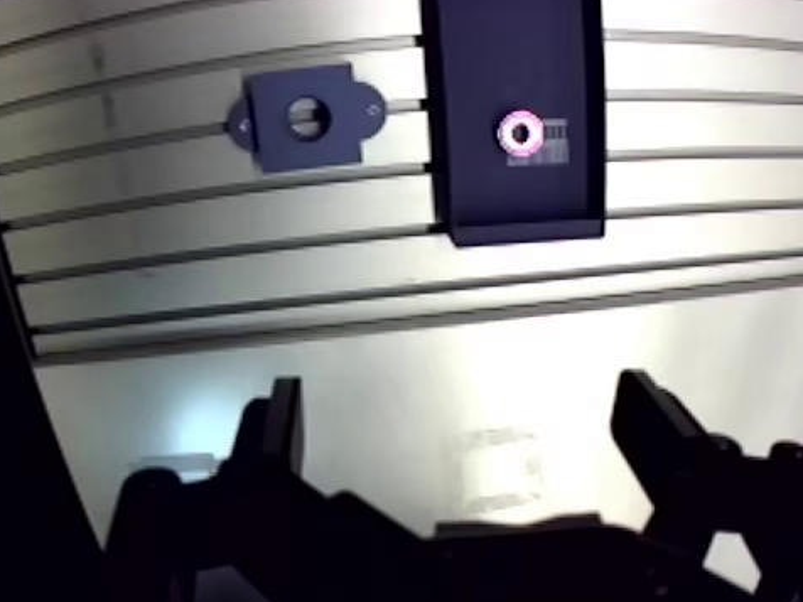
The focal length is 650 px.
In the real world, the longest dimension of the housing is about 12.3 cm.
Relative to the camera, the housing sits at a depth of 45.8 cm.
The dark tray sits 49.9 cm from the camera.
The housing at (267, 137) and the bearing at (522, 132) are 19.5 cm apart.
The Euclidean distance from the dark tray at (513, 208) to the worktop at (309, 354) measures 20.6 cm.
